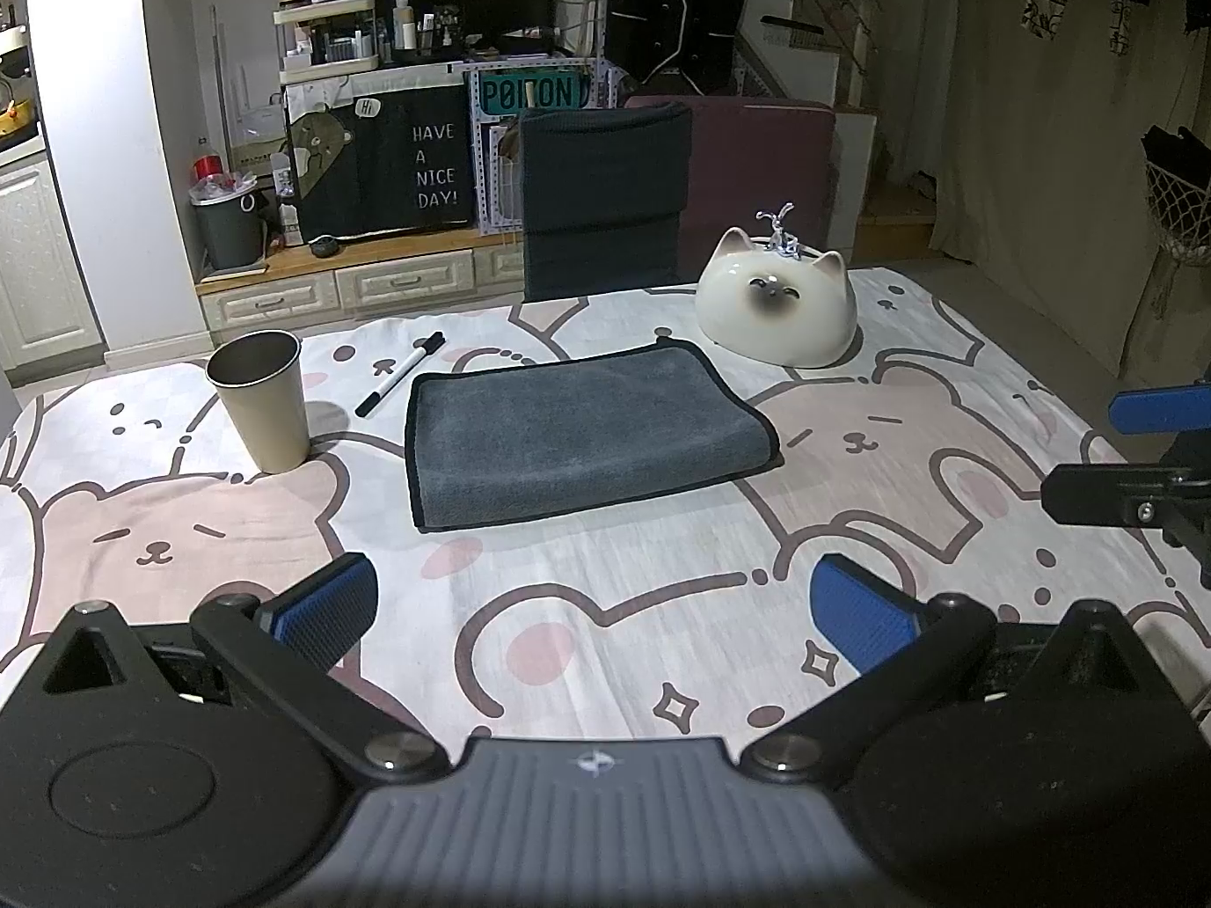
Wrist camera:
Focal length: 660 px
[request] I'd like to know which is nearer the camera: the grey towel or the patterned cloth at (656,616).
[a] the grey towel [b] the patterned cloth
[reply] [b] the patterned cloth
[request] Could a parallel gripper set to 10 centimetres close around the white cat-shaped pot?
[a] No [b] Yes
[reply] [a] No
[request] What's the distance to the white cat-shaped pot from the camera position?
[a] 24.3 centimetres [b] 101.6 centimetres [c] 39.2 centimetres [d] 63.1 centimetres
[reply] [d] 63.1 centimetres
